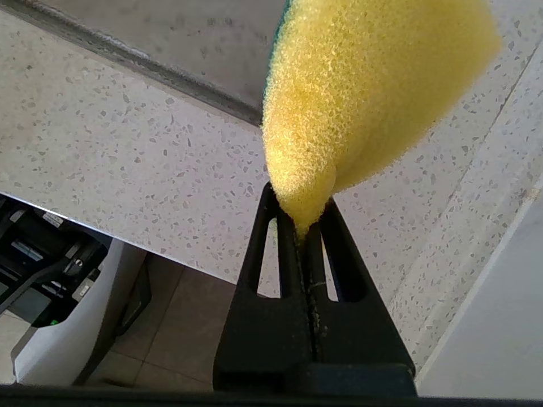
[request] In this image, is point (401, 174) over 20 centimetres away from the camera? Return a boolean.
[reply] True
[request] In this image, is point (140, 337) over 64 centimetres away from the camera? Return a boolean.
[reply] True
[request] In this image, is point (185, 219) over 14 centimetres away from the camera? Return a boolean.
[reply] True
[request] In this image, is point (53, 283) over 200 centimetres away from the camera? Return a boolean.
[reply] False
